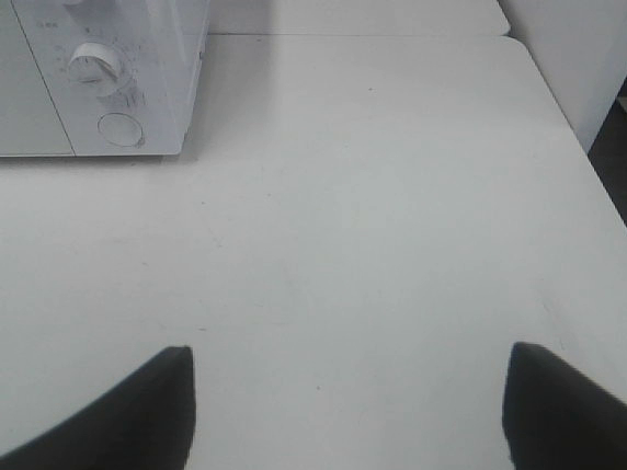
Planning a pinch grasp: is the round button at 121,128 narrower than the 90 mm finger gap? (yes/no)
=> Yes
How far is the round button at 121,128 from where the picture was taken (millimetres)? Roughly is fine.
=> 475 mm
